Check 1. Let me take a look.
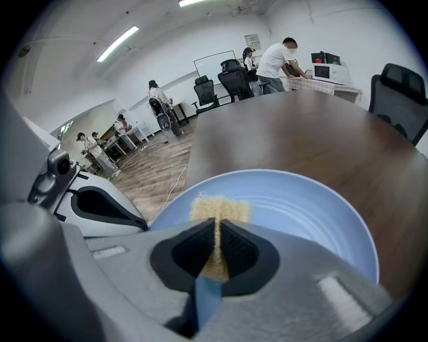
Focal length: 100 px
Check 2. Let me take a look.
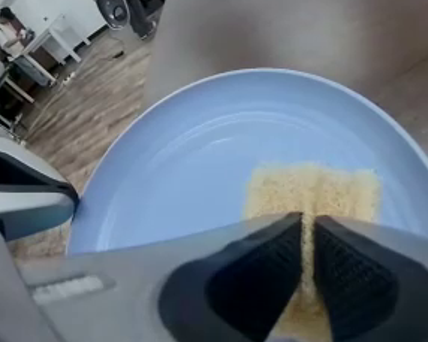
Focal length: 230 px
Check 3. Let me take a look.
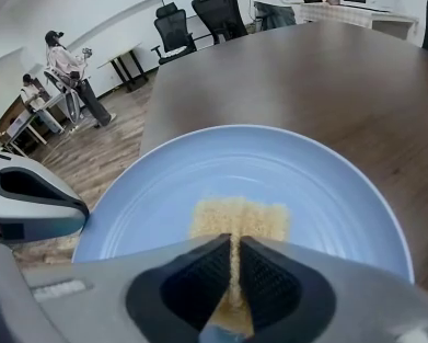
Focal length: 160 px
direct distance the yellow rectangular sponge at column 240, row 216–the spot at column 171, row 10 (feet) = 10
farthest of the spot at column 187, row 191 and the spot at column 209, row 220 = spot at column 187, row 191
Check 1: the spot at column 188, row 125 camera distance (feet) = 10
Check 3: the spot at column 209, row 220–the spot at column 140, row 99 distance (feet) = 10
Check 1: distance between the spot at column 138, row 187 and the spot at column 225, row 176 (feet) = 7
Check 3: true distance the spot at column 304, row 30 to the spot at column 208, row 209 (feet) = 2
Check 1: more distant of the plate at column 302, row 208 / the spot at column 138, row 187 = spot at column 138, row 187
